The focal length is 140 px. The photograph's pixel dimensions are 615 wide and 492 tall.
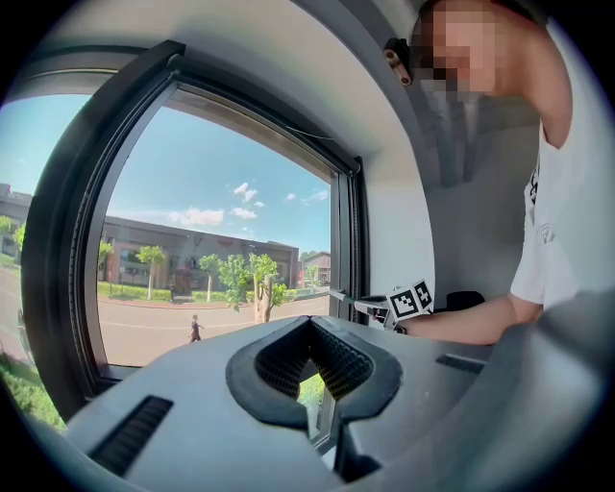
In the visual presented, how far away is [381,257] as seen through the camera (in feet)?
1.87

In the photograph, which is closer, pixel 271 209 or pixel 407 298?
pixel 407 298

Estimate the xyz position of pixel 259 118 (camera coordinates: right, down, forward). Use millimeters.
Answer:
(-150, -397, 365)

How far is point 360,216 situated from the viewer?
643 millimetres

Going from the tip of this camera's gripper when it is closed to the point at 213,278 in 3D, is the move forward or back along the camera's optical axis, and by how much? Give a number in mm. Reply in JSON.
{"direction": "forward", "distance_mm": 212}

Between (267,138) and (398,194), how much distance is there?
0.56 metres

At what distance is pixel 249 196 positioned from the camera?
1.290 feet

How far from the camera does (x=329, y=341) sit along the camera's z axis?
0.268ft

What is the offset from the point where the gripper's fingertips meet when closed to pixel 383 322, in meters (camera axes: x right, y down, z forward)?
(0.178, 0.139, 0.195)

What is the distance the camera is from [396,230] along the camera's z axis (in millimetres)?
537

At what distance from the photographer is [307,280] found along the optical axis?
53.8 cm

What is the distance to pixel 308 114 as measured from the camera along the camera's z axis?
1.558 ft

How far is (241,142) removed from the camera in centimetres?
37.2

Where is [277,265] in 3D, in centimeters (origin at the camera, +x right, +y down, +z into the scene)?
(-9.6, 7.0, 45.4)

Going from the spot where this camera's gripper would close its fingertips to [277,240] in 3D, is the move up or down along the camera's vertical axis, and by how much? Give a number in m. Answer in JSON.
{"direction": "up", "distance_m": 0.063}

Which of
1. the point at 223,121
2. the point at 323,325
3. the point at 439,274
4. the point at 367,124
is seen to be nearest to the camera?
the point at 323,325

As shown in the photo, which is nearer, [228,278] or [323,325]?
[323,325]

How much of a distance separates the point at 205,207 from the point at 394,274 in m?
0.67

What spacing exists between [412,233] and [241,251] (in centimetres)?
59.7

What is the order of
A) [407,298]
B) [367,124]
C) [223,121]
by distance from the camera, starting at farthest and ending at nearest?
[367,124], [223,121], [407,298]

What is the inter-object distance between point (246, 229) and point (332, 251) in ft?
1.29

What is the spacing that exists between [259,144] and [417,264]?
0.70 m

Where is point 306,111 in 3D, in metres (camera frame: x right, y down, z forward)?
(-0.005, -0.525, 0.461)

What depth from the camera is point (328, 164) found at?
61.2cm

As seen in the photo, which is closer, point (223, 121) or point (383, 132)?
point (223, 121)

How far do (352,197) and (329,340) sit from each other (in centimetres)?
66.5

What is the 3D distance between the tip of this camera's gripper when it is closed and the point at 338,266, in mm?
551
